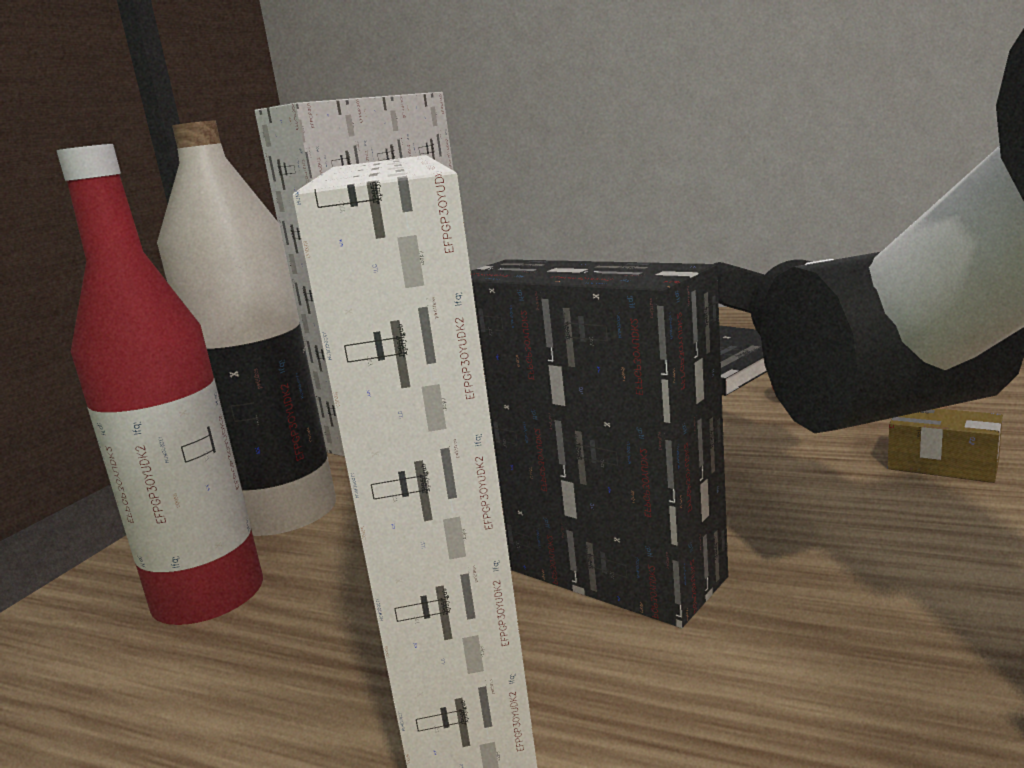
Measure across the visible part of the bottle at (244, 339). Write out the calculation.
True span ≈ 31.1 cm
Opposite edges: (190, 123), (292, 529)
Apparent span = √((292 - 190)² + (529 - 123)²) = 419 px
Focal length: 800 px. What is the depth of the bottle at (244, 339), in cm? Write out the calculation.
Distance from the camera = focal length × true span / apparent span = 800 × 31.1 / 419 = 59.4 cm
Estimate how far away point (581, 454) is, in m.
0.465
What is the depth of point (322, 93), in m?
3.548
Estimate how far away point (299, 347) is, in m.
0.621
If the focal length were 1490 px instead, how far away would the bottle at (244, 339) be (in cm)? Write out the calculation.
Distance from the camera = focal length × true span / apparent span = 1490 × 31.1 / 419 = 110.6 cm
